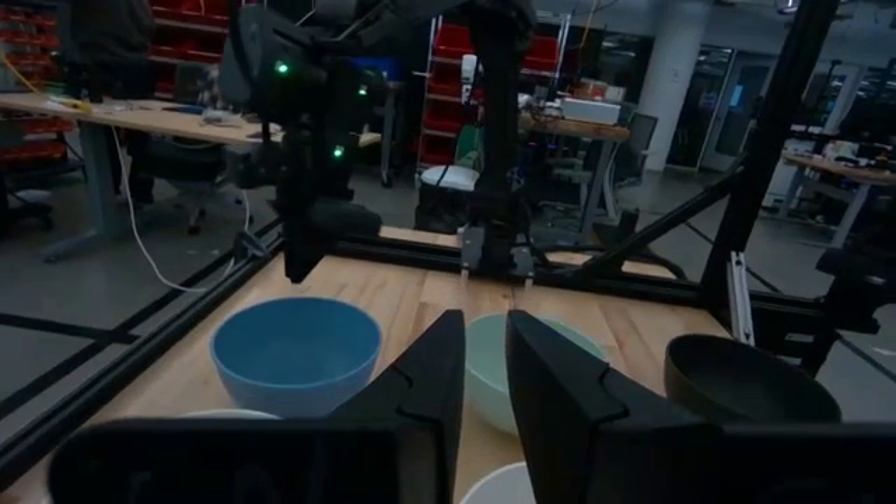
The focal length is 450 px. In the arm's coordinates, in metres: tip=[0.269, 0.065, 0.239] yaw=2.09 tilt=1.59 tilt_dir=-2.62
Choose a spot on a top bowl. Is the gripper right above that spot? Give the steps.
Top bowl: at (297, 345)
Going straight down, the gripper lands: below the picture
Gap right in the picture: about -0.153 m
Gap up in the picture: about 0.323 m
Picture right, in the arm's axes = (cos(yaw), sin(yaw)) = (cos(2.09), sin(2.09)) = (-0.496, 0.868)
Picture up, in the arm's axes = (-sin(yaw), cos(yaw)) = (-0.868, -0.496)
Move = gap right * picture right + gap up * picture up = -0.153 * (-0.496, 0.868) + 0.323 * (-0.868, -0.496) = (-0.204, -0.293) m
New position = tip + move = (0.269, 0.065) + (-0.204, -0.293) = (0.065, -0.228) m
Distance to move = sqrt((-0.204)^2 + (-0.293)^2) = 0.357 m
Lined up (within 0.02 m)? 0.357 >= 0.02, so no
